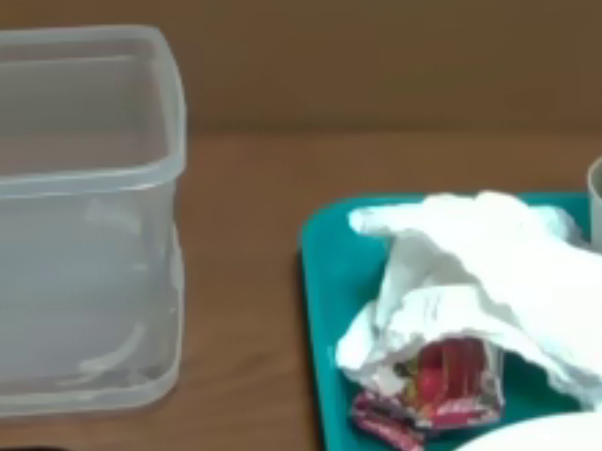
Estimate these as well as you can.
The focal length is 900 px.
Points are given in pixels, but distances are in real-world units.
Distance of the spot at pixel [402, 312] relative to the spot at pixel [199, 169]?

233 millimetres

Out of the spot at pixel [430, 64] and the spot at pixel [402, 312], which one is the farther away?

The spot at pixel [430, 64]

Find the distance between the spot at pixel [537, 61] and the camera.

611 millimetres

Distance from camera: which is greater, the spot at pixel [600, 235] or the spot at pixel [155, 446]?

The spot at pixel [600, 235]

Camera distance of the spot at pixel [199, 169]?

563 millimetres

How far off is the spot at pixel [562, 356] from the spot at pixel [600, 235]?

99 millimetres

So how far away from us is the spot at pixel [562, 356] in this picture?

355 millimetres

